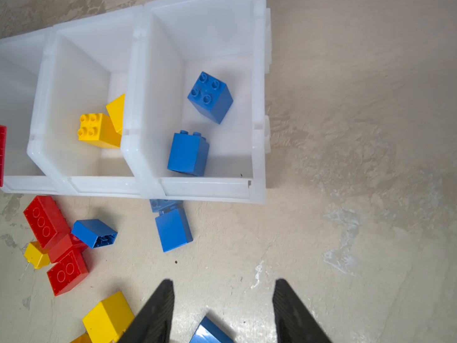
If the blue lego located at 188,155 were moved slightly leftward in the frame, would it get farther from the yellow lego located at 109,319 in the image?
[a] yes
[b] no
b

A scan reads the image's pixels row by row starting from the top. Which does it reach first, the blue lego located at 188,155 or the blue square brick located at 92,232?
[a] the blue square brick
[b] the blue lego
b

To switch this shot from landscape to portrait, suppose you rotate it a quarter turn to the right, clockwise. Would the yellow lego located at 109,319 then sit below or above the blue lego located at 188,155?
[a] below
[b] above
b

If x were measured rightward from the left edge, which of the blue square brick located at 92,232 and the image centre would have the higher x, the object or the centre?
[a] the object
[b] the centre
b

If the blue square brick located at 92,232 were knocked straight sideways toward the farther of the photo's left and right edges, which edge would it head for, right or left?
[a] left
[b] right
b

